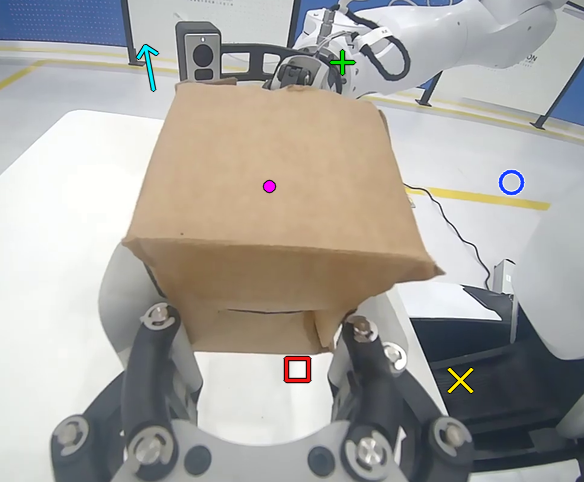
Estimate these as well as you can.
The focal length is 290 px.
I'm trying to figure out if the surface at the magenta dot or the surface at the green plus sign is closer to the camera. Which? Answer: the surface at the magenta dot
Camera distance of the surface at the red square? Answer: around 0.29m
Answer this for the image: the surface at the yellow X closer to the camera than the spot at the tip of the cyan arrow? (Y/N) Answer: Y
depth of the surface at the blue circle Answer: around 2.24m
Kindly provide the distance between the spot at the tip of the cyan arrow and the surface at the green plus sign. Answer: around 3.14m
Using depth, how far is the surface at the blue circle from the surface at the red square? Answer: around 2.59m
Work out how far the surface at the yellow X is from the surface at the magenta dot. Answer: around 0.78m
